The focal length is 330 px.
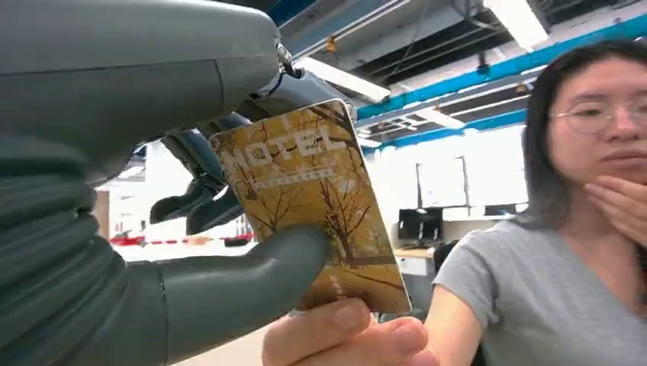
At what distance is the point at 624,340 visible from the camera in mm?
382

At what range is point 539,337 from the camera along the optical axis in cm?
41.3

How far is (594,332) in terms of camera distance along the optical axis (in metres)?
0.391

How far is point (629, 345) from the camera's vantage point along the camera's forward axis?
37.9 centimetres

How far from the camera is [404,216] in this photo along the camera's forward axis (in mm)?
2937

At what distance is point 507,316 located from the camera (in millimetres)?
442

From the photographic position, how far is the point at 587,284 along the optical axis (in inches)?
16.55

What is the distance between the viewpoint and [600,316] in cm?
39.9

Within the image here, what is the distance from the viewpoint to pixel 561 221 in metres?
0.471
